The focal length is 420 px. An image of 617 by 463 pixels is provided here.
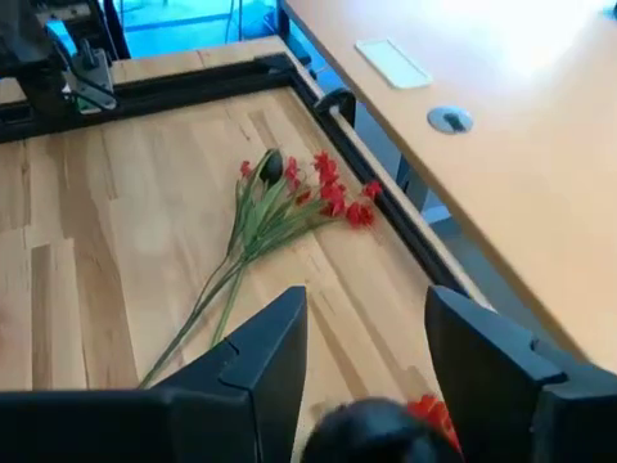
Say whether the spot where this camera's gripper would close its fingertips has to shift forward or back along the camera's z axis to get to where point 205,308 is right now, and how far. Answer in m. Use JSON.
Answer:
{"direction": "forward", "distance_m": 0.340}

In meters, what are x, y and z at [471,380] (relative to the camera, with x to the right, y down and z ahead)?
(0.031, 0.028, 0.077)

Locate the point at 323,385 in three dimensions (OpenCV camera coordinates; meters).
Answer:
(0.015, 0.146, 0.395)

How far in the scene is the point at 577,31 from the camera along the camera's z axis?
93.0 cm

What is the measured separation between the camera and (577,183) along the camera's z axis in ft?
1.945

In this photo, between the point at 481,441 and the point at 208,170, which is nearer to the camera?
the point at 481,441

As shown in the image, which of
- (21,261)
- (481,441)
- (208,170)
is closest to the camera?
(481,441)

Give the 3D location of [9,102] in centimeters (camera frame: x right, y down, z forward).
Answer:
(-45.3, -19.6, 65.5)

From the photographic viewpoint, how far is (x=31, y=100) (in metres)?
0.597

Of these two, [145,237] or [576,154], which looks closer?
[145,237]

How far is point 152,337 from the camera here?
0.426 m

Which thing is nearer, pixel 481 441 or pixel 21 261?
pixel 481 441

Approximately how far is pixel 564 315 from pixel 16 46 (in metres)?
0.623

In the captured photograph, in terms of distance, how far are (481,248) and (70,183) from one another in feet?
1.811

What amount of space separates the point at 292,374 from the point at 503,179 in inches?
23.50

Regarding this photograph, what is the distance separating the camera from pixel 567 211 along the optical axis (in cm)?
55.6

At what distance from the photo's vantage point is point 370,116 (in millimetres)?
729

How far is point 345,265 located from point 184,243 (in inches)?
7.59

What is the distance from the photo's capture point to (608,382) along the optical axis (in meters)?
0.058

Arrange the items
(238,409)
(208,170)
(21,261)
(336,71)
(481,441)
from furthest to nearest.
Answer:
(336,71)
(208,170)
(21,261)
(481,441)
(238,409)

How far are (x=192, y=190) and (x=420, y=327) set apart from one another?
13.32 inches

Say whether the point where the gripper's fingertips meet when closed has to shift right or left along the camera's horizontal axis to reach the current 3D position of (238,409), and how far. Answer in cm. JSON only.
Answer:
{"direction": "left", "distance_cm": 2.6}

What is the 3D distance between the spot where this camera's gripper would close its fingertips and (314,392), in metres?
0.312

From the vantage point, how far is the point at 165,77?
704 mm

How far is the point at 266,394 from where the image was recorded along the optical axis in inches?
2.54

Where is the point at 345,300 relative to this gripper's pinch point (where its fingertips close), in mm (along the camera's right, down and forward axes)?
(24, 57, 348)
